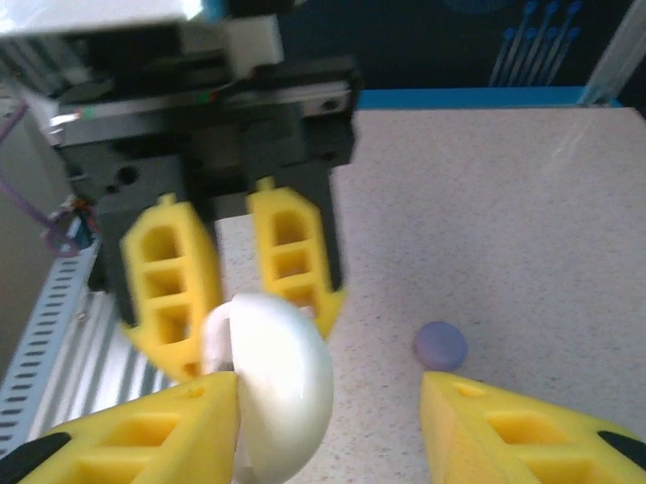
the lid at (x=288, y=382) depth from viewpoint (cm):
9
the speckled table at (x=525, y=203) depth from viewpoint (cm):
53
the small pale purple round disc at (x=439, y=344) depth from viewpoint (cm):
38
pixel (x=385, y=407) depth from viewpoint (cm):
36
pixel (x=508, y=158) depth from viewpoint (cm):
59
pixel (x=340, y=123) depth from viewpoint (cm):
14
